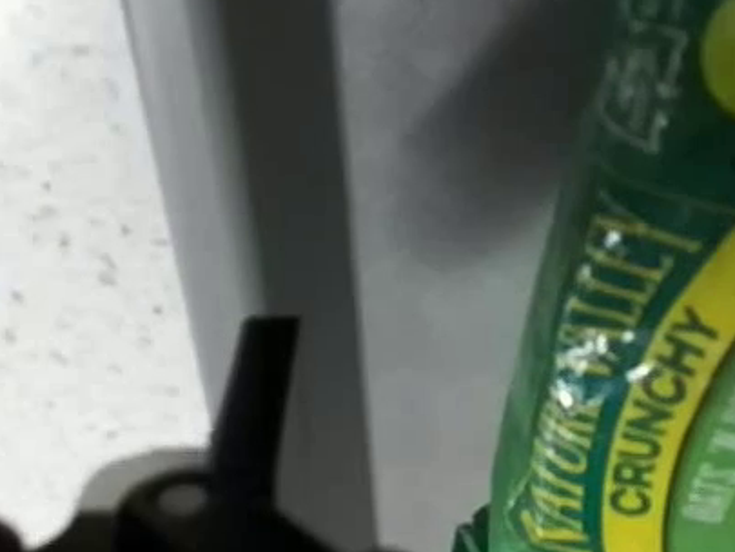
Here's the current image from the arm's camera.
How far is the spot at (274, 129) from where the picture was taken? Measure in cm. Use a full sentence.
The spot at (274, 129) sits 16.7 cm from the camera.

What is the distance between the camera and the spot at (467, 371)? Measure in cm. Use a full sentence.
In this image, the depth of the spot at (467, 371) is roughly 20.4 cm.

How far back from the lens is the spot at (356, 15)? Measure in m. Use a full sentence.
Relative to the camera, the spot at (356, 15) sits at a depth of 0.163 m.

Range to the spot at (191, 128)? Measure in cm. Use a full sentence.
Looking through the camera, the spot at (191, 128) is about 16.1 cm away.

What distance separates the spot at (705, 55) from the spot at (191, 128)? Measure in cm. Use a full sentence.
In the real scene, the spot at (705, 55) and the spot at (191, 128) are separated by 6.2 cm, point to point.

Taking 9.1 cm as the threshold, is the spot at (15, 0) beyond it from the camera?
Yes.

